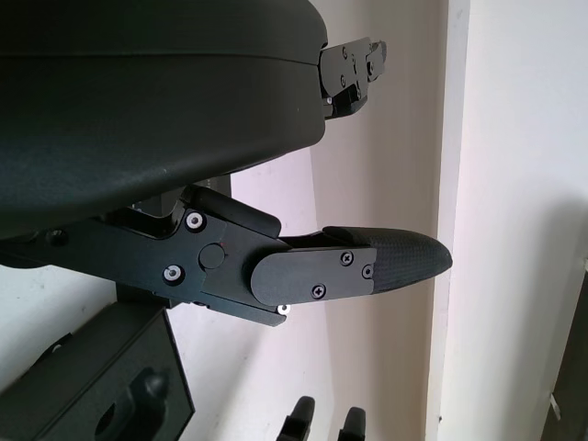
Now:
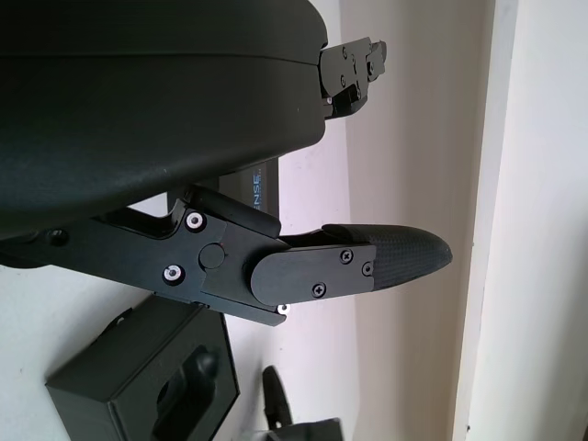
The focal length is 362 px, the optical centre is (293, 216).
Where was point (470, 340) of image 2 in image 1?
[438, 335]
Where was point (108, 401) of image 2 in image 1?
out of view
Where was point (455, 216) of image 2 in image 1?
[419, 214]
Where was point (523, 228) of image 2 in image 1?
[484, 224]
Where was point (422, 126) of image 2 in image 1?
[383, 126]
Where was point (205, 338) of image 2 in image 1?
[152, 359]
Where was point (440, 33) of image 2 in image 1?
[397, 34]
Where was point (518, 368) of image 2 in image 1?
[485, 359]
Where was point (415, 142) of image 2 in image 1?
[378, 143]
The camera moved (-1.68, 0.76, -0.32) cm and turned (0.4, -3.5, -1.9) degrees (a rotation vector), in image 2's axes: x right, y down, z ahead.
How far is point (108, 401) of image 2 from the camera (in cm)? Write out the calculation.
Same point in image 1: out of view, so can't triangulate
Depth by eye ~ 13.5 cm
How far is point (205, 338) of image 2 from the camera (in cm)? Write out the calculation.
Same point in image 1: (152, 359)
Lens distortion: small
Corrected for the turn = (152, 359) rotated by (-0.4, 3.5, 1.9) degrees = (172, 354)
Shift in x = 172 - 205 = -33 px
Pixels from centre = 172 - 293 = -121 px
Depth = (focal length * move right - pixels from centre * move ahead) / shift = (362 * (-1.68) - (-121) * (-0.32)) / (-33) = (-608.16 - 38.72) / (-33) = -646.88 / (-33) = 19.6 cm
